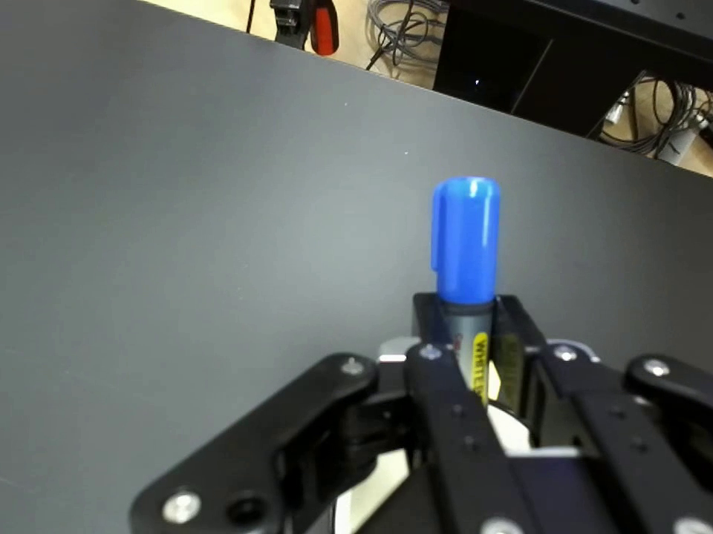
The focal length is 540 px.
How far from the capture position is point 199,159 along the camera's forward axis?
13.58 inches

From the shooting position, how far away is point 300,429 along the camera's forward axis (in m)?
0.100

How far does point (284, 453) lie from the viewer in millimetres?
94

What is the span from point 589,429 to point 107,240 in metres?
0.303

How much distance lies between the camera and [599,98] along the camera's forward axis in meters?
0.432

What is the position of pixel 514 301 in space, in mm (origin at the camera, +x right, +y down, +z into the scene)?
(47, 10, 161)

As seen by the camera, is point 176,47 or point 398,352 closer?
point 398,352

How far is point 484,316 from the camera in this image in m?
0.159

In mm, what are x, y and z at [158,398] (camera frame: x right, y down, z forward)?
(-108, 72, 300)

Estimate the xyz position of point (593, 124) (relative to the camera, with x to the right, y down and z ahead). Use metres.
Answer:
(0.207, -0.125, 0.471)

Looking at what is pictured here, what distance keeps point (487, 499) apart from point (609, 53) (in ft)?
1.236

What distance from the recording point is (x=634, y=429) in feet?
0.301

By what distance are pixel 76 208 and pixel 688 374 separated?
12.93 inches

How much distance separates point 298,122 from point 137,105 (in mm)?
104

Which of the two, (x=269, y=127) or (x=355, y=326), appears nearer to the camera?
(x=355, y=326)

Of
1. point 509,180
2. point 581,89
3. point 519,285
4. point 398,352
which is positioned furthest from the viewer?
point 581,89

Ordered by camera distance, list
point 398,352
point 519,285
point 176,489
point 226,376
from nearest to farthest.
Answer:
1. point 176,489
2. point 398,352
3. point 226,376
4. point 519,285

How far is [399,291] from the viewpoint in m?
0.323

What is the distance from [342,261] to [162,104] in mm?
157

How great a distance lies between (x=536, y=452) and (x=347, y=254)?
239 mm

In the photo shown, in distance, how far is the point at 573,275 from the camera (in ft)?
1.084

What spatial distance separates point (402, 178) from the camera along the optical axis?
34.6 centimetres
